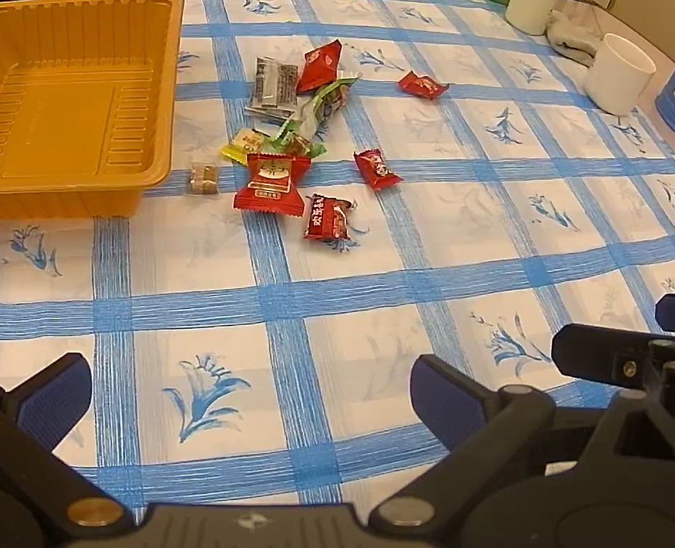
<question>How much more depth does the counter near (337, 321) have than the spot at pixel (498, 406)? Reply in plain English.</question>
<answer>Around 26.8 centimetres deeper.</answer>
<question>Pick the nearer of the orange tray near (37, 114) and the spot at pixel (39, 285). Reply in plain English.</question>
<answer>The spot at pixel (39, 285) is nearer.</answer>
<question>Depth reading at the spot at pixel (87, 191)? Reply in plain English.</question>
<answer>Somewhere near 30.5 centimetres.</answer>
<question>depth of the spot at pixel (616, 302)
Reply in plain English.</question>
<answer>Roughly 43.7 centimetres from the viewpoint.</answer>
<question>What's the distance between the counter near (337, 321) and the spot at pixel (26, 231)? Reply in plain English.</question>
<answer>Looks like 24.1 centimetres.</answer>
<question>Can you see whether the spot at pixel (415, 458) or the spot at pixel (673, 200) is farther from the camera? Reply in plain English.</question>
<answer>The spot at pixel (673, 200) sits farther back.</answer>
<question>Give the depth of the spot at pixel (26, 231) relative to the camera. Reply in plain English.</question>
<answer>34.9 centimetres, roughly.</answer>
